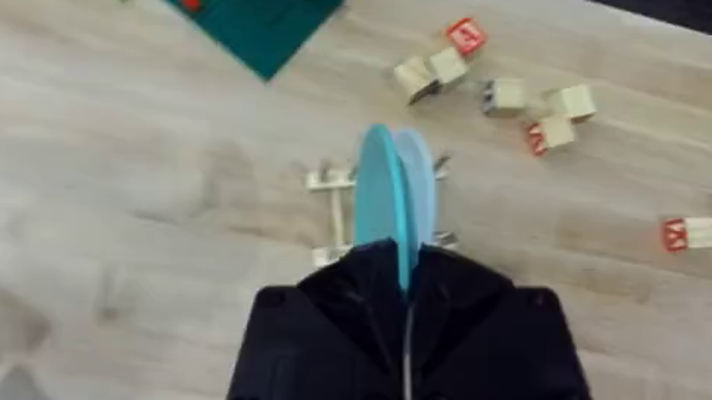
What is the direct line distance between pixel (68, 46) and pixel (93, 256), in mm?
188 mm
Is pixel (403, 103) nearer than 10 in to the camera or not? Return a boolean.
false
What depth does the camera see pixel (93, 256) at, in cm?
46.3 cm
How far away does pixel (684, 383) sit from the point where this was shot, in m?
0.487 m
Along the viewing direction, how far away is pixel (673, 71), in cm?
55.1 cm
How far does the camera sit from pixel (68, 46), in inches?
19.6 in
